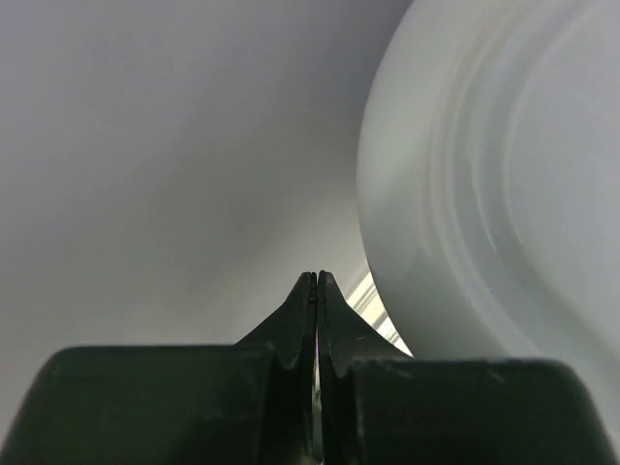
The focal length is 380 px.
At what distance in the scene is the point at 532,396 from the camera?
3.1cm

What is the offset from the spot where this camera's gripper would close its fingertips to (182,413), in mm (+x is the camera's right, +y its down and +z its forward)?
(-12, -4, -118)

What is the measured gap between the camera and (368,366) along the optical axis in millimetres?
33

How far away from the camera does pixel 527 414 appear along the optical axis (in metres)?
0.030

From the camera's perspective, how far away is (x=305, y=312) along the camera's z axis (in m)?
0.103

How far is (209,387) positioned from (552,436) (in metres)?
0.028

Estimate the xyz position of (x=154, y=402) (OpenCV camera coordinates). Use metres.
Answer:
(-0.013, 0.014, 0.031)

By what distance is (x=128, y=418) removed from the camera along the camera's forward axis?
0.031m

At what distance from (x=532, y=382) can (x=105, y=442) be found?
3.5 centimetres

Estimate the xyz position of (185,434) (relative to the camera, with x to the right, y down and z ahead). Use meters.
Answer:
(-0.010, 0.016, 0.030)

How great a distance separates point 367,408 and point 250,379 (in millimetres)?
11

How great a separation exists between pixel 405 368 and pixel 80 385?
0.028 m

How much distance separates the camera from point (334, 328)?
90mm

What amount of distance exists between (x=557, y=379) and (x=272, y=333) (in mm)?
64

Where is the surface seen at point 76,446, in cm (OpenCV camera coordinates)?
(-1.9, 1.7, 2.9)

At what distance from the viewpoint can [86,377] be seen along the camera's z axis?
0.033 m

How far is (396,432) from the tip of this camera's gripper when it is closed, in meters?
0.120

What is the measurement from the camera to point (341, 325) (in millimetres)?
93

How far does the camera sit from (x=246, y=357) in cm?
3.5
